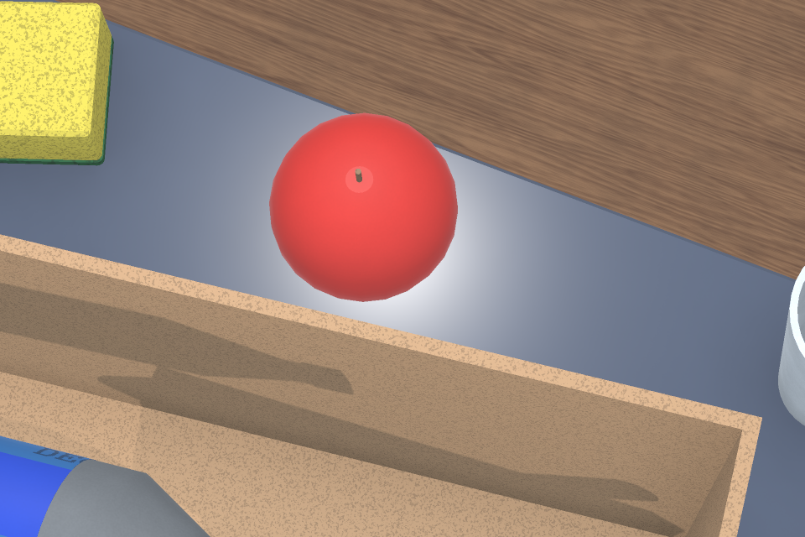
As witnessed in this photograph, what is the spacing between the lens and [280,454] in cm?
95.6

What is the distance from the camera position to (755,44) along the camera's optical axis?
6.563 feet

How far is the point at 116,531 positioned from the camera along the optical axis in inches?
28.98

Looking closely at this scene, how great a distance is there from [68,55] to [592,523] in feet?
1.006

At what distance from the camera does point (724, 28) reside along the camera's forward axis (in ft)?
6.580

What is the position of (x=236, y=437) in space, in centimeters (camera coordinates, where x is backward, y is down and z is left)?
(-95.9, 7.3, 7.2)

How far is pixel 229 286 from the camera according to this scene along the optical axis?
982mm

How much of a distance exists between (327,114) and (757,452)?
0.245 meters

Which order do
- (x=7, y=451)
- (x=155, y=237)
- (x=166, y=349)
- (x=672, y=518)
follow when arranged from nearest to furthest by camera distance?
(x=7, y=451), (x=166, y=349), (x=672, y=518), (x=155, y=237)

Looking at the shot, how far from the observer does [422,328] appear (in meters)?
0.973

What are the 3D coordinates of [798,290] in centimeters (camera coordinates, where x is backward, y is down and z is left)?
(-85.9, 0.9, -15.4)

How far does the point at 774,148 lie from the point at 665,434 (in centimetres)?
124.0

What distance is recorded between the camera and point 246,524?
37.31 inches

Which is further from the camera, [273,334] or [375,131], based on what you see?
[375,131]

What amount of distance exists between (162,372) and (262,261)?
0.376 feet

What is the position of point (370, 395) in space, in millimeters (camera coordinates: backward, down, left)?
(-827, 48, 12)

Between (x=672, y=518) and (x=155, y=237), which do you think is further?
(x=155, y=237)

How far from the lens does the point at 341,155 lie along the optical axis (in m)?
0.920

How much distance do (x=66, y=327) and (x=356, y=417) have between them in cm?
11.9

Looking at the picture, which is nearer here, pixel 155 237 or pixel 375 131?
pixel 375 131

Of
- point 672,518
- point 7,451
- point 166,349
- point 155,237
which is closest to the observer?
point 7,451

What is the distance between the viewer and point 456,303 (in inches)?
38.43

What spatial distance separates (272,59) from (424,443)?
1163mm
